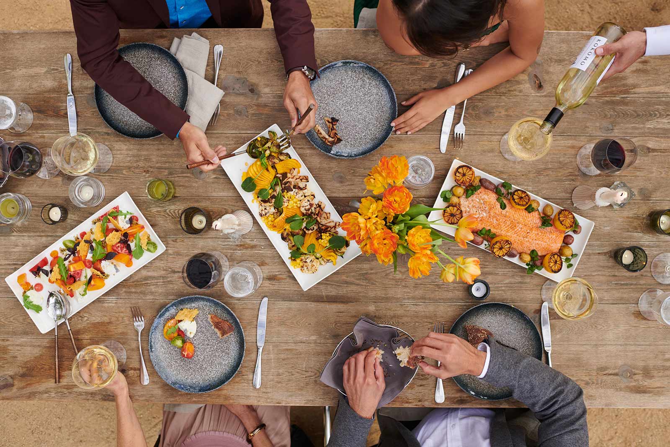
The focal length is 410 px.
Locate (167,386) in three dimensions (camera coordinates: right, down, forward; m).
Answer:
(-0.55, 0.53, 1.33)

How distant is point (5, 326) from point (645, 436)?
3.11 metres

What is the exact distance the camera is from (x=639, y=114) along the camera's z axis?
4.34 ft

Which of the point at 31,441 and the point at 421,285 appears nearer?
the point at 421,285

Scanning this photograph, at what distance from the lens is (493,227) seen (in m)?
1.27

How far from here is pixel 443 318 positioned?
133 cm

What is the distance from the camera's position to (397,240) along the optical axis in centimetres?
94

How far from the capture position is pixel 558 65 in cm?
133

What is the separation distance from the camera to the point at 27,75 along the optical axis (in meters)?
1.35

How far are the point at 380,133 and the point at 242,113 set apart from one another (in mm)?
457

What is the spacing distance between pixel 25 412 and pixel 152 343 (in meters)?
1.77

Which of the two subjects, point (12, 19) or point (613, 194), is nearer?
point (613, 194)

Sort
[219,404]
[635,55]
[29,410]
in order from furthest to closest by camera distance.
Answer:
[29,410] > [219,404] > [635,55]

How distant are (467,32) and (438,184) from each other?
469 mm

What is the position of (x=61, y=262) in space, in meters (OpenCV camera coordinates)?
(-0.87, 0.13, 1.30)

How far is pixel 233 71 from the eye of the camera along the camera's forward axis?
1.35 meters

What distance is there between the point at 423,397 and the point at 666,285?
86cm

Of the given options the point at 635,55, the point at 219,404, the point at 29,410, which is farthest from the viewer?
the point at 29,410

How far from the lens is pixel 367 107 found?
132 centimetres

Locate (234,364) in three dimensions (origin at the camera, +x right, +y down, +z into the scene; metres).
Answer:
(-0.32, 0.45, 1.31)

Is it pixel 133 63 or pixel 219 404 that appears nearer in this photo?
pixel 133 63

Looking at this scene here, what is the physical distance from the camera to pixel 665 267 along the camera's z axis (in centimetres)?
130

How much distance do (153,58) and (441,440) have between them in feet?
5.52
